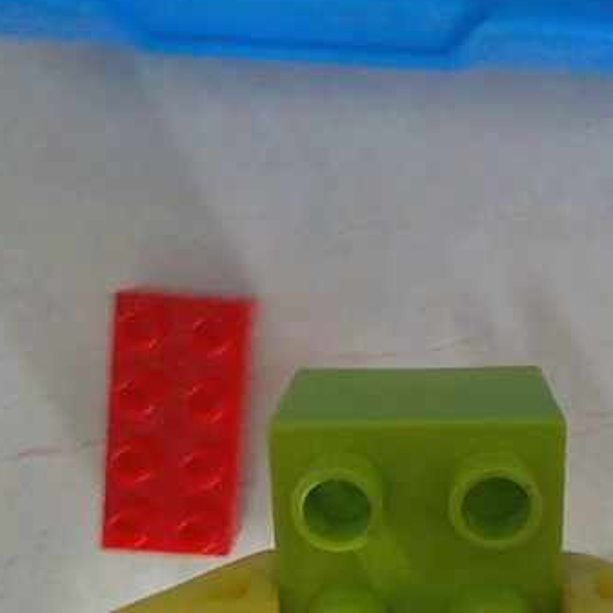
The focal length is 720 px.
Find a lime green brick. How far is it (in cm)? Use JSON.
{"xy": [419, 477], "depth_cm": 7.9}
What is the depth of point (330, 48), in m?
0.15
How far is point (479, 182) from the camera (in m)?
0.19
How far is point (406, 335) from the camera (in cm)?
19.2
